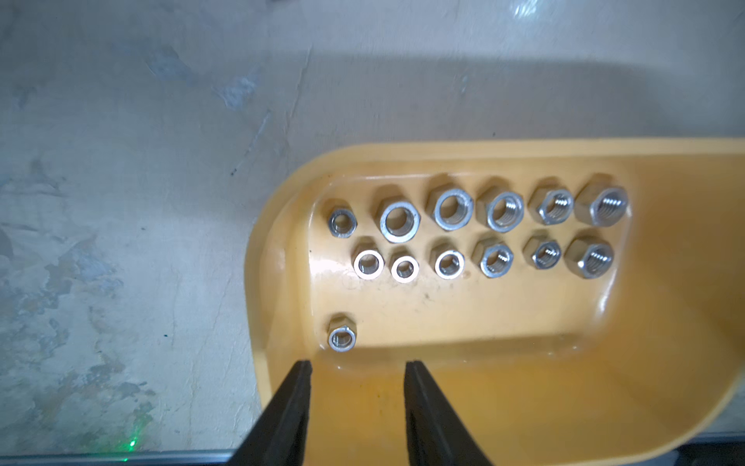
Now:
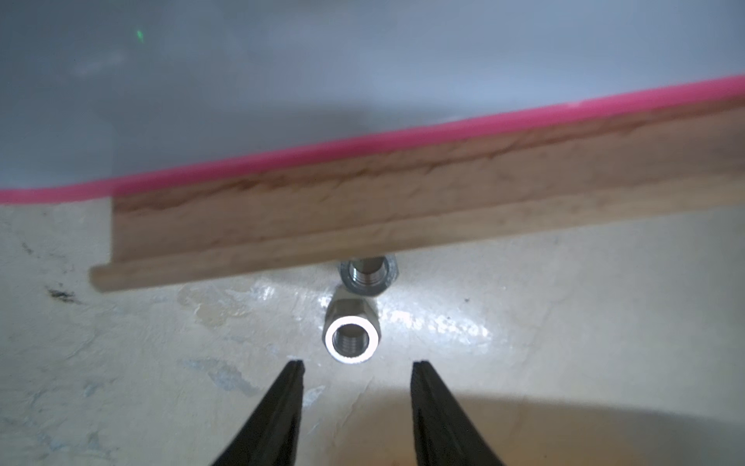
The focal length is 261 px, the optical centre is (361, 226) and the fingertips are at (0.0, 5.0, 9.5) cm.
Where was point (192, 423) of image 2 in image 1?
[138, 132]
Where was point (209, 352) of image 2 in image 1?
[140, 28]
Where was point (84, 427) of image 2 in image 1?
[23, 152]
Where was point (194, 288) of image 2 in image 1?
out of view
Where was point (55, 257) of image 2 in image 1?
out of view
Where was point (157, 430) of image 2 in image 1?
[104, 148]
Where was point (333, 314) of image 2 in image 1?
out of view
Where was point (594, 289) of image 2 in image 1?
out of view
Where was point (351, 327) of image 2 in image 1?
out of view
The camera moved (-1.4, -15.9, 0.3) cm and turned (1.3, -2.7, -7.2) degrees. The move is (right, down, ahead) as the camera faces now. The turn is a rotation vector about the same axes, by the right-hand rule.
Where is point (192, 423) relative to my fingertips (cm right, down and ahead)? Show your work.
Same point in image 1: (138, 132)
Lens distortion: small
Corrected for the turn = (138, 132) rotated by (-1.3, 2.7, 7.2) degrees = (173, 117)
Shift in y = 117 − 423 = -306 px
Pixels from centre = 117 − 226 = -109 px
Depth = (focal length × move down − pixels from centre × move ahead) / shift = (261 × (-15.9) − (-109) × 0.3) / (-306) = (-4149.9 − (-32.7)) / (-306) = -4117.2 / (-306) = 13.5 cm
Right of the camera ≈ -8.8 cm
Down from the camera ≈ 9.5 cm
From the fingertips = (right, down, depth) − fingertips = (-8.8, 9.5, 13.5) − (0.0, 5.0, 9.5) = (-8.8, 4.5, 4.0) cm
Would the fingertips close on that exact spot? no
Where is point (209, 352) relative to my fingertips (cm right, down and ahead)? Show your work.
Same point in image 1: (140, 28)
Lens distortion: small
Corrected for the turn = (140, 28) rotated by (-1.3, 2.7, 7.2) degrees = (188, 20)
Shift in y = 20 − 352 = -332 px
Pixels from centre = 20 − 226 = -206 px
Depth = (focal length × move down − pixels from centre × move ahead) / shift = (261 × (-15.9) − (-206) × 0.3) / (-332) = (-4149.9 − (-61.8)) / (-332) = -4088.1 / (-332) = 12.3 cm
Right of the camera ≈ -7.2 cm
Down from the camera ≈ 5.5 cm
From the fingertips = (right, down, depth) − fingertips = (-7.2, 5.5, 12.3) − (0.0, 5.0, 9.5) = (-7.2, 0.5, 2.8) cm
Would the fingertips close on that exact spot? no
